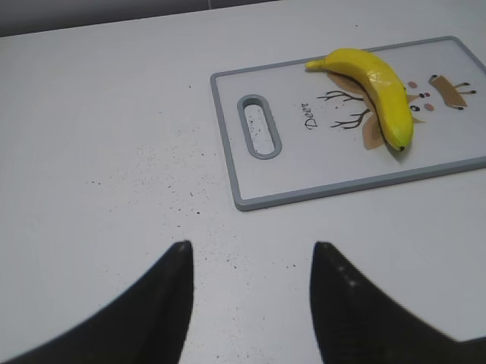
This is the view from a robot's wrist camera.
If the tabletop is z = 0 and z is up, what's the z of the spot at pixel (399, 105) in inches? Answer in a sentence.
Measured up from the tabletop, the spot at pixel (399, 105) is at 1.5 inches.
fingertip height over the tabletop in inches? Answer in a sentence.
The tool tip's height over the tabletop is 8.7 inches.
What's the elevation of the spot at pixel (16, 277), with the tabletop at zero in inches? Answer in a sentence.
Relative to the tabletop, the height of the spot at pixel (16, 277) is 0.0 inches.
